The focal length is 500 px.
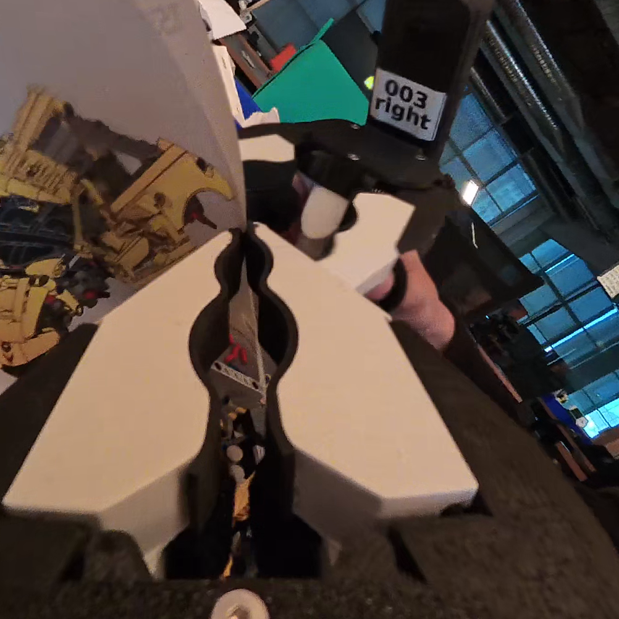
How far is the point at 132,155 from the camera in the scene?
0.13 metres

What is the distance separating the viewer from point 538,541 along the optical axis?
2.63 inches

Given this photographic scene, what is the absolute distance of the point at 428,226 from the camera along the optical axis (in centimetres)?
22.0

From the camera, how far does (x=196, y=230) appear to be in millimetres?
149

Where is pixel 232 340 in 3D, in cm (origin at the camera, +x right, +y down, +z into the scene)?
(-3.2, 1.0, 18.5)

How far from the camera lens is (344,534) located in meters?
0.07

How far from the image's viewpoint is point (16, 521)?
6.0cm

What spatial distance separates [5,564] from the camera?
56mm

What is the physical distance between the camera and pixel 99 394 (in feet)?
0.26

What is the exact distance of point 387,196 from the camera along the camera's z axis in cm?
22.9
